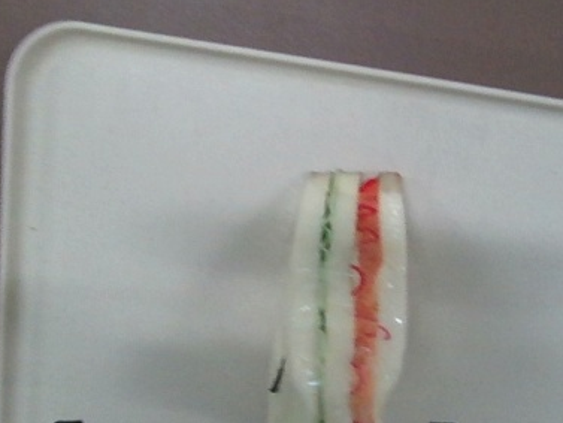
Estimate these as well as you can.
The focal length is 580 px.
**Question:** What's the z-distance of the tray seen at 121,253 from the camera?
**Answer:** 303 millimeters

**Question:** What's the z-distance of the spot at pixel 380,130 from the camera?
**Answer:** 286 millimeters

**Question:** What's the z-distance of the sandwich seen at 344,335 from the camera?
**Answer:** 269 millimeters

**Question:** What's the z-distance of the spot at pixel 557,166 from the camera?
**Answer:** 284 millimeters

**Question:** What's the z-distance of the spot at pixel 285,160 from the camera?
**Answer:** 291 millimeters

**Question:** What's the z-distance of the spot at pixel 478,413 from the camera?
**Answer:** 308 millimeters

